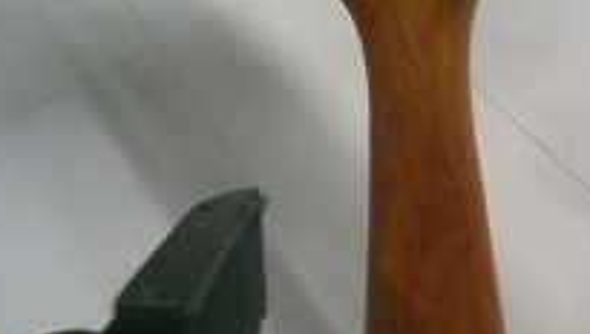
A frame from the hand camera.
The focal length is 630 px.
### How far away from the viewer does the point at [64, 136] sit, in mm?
264 mm from the camera.

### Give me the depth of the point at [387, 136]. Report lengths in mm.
The point at [387, 136] sits about 111 mm away.

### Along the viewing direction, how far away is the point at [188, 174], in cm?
Approximately 24.0 cm.

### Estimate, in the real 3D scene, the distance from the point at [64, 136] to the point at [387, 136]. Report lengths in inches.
Roughly 7.3 in in a straight line.

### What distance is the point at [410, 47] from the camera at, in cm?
About 11.9 cm.

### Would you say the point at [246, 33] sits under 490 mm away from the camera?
yes

